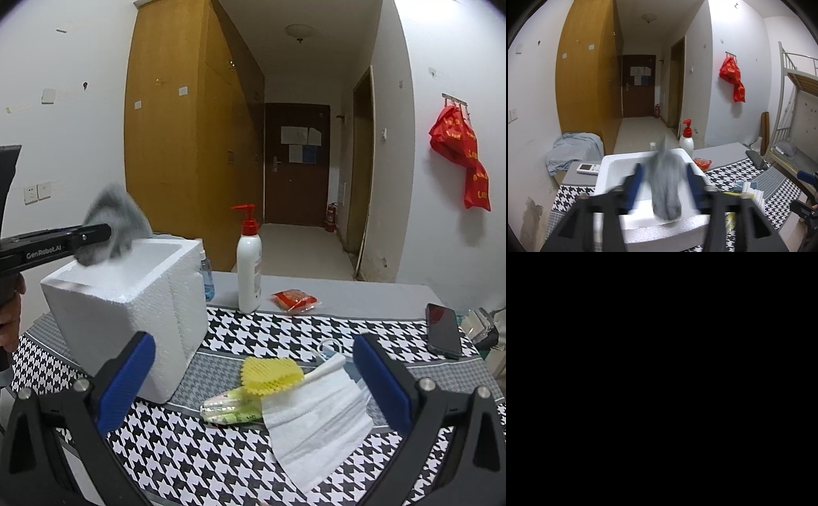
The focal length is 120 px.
In this image, the depth of point (766, 130) is roughly 6 feet.
In this image, the depth of point (636, 147) is roughly 7 feet.
In this image, the depth of point (755, 116) is roughly 5 feet.
In this image, the depth of point (605, 148) is roughly 5 feet.
